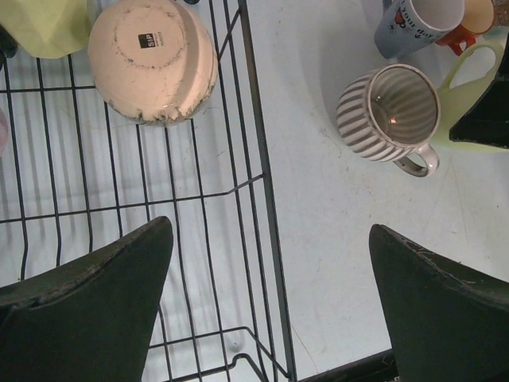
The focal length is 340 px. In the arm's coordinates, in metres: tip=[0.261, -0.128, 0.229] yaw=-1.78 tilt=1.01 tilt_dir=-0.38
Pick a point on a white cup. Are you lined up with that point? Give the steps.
White cup: pixel (419, 20)
Going straight down, the gripper lands at: (218, 232)
Error right in the image ≈ 0.191 m
Error up in the image ≈ 0.211 m
Image right, in the arm's axes = (cos(yaw), sin(yaw)) = (cos(-1.78), sin(-1.78)) = (-0.208, -0.978)
Image up, in the arm's axes = (-sin(yaw), cos(yaw)) = (0.978, -0.208)
Move = error right × image right + error up × image up = 0.191 × (-0.208, -0.978) + 0.211 × (0.978, -0.208) = (0.167, -0.231) m
Target = tip + move = (0.261, -0.128) + (0.167, -0.231) = (0.428, -0.359) m
Length of the move = √(0.167² + (-0.231)²) = 0.285 m
Lined up (within 0.02 m)? 0.285 ≥ 0.02, so no
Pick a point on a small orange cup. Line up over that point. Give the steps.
Small orange cup: pixel (478, 21)
Going straight down, the gripper lands at: (218, 232)
Error right in the image ≈ 0.303 m
Error up in the image ≈ 0.249 m
Image right, in the arm's axes = (cos(yaw), sin(yaw)) = (cos(-1.78), sin(-1.78)) = (-0.208, -0.978)
Image up, in the arm's axes = (-sin(yaw), cos(yaw)) = (0.978, -0.208)
Move = error right × image right + error up × image up = 0.303 × (-0.208, -0.978) + 0.249 × (0.978, -0.208) = (0.180, -0.348) m
Target = tip + move = (0.261, -0.128) + (0.180, -0.348) = (0.441, -0.476) m
Length of the move = √(0.180² + (-0.348)²) = 0.392 m
Lined up to begin with (within 0.02 m)? 0.392 ≥ 0.02, so no
